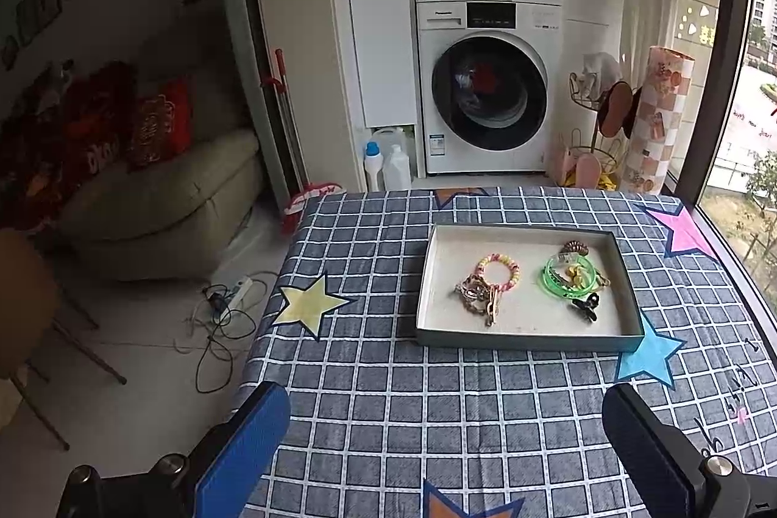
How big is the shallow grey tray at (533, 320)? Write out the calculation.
Actual size ~ 30.1 cm
Opposite edges: (421, 284), (632, 291)
Size in pixels = sqrt((632 - 421)**2 + (291 - 284)**2) = 211 px
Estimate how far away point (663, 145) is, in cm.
109.9
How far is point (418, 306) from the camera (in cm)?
46.6
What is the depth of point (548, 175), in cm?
172.8
